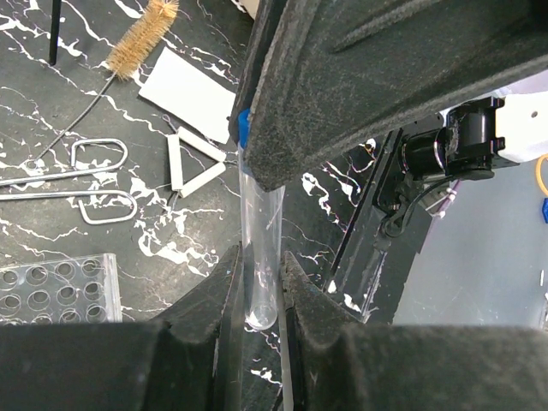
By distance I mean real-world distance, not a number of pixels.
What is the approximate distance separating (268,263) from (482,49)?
3.18 inches

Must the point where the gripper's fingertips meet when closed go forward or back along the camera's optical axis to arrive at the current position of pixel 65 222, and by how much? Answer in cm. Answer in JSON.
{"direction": "forward", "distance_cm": 16.1}

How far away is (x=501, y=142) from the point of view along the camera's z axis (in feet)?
1.281

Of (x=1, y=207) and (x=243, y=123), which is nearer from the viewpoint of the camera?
(x=243, y=123)

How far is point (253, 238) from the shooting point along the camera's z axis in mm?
115

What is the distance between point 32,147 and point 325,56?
0.308 m

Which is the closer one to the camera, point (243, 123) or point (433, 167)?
point (243, 123)

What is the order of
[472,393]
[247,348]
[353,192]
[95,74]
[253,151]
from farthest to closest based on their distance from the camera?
[353,192] > [247,348] > [95,74] > [253,151] > [472,393]

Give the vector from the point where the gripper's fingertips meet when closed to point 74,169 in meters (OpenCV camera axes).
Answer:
(-0.167, -0.051, 0.167)

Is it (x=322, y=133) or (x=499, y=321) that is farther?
(x=499, y=321)

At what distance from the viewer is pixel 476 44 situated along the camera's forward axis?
0.275 ft

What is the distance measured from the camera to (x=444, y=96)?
0.084 metres

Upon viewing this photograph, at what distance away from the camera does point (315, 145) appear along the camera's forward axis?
0.089m

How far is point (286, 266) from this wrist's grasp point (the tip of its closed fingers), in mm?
28

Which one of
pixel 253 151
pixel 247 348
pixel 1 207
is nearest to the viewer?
pixel 253 151

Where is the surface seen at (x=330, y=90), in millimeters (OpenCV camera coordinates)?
(12, -26, 83)

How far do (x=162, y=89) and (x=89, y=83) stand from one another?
64 mm

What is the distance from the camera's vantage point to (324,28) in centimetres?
7.6

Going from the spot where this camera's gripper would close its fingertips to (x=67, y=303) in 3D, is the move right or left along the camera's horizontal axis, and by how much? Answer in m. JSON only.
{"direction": "left", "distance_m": 0.164}

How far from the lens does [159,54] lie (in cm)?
36.5

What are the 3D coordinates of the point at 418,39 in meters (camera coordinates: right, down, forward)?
(0.031, -0.036, 0.081)

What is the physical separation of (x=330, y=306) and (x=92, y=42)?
1.147 ft

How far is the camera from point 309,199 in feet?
1.464

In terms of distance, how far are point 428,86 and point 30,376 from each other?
9.0cm

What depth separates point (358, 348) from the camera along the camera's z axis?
0.042 meters

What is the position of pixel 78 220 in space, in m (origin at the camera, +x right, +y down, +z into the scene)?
(-0.169, 0.013, 0.316)

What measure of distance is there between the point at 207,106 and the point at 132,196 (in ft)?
0.396
